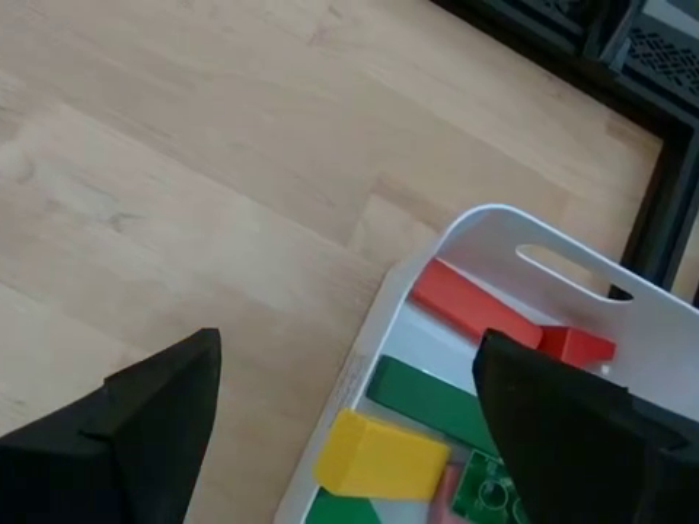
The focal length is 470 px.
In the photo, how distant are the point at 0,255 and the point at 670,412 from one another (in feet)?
0.850

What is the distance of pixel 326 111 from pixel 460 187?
0.088 metres

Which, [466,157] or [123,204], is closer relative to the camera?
[123,204]

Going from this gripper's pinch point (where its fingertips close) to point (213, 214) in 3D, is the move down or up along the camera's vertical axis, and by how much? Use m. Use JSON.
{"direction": "up", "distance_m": 0.044}

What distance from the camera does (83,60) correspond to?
0.759 ft

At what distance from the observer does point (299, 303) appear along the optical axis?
0.247m

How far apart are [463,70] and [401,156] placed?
0.068 meters

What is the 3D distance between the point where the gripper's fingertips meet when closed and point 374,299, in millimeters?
146

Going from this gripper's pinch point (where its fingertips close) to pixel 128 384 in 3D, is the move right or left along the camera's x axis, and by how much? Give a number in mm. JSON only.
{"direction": "left", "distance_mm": 35}

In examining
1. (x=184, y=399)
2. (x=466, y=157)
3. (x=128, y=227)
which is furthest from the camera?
(x=466, y=157)

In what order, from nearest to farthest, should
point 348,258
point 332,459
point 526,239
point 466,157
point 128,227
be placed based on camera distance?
point 332,459
point 526,239
point 128,227
point 348,258
point 466,157

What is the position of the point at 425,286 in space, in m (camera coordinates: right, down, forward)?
(0.039, 0.012, 0.245)

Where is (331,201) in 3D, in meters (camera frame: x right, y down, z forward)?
(-0.010, -0.033, 0.257)

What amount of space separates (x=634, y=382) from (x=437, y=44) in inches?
8.32

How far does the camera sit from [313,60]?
0.262m

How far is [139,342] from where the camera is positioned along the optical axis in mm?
225

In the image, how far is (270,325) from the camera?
0.794ft

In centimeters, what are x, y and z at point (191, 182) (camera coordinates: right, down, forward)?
(-8.3, -4.1, 23.9)

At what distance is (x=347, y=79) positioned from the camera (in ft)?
0.873

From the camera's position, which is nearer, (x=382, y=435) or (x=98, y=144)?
(x=382, y=435)

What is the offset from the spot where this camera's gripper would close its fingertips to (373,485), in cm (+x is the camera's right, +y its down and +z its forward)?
(0.9, 7.2, 8.2)

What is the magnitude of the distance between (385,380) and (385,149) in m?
0.127

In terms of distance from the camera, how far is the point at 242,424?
233 mm

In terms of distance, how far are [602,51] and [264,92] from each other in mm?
191

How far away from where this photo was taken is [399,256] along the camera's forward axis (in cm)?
26.3

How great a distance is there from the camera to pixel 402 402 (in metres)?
0.241

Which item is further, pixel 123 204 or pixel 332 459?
pixel 123 204
